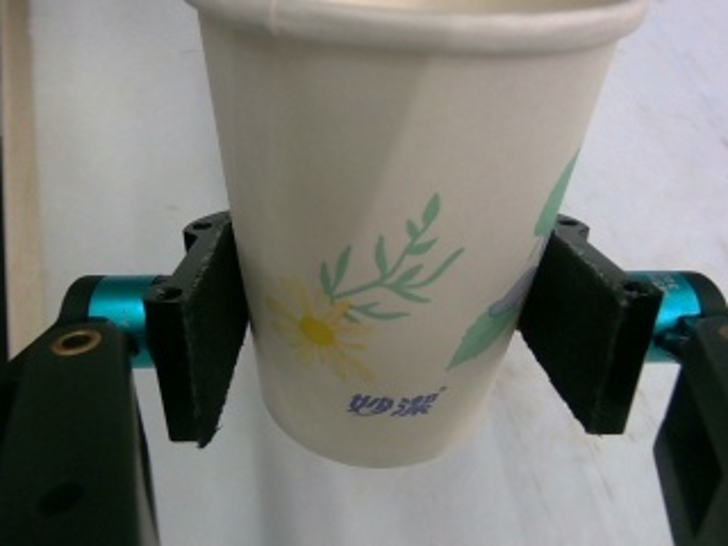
Distance of pixel (695, 451) relative to pixel (447, 183) in inches? Number only. 2.0
Tell me how far it is between pixel (651, 381) and pixel (214, 169). [inches] Number only. 7.0
Where along the depth axis is pixel (656, 85), counting from the camera in inches? Number only. 9.7
Out of pixel (44, 110) and pixel (472, 98), which is closer in? pixel (472, 98)
What is the distance between the camera and pixel (447, 183) in inches? Number only. 2.5
Calculate the distance from pixel (656, 85) to pixel (44, 110). [inches] Number only. 10.8
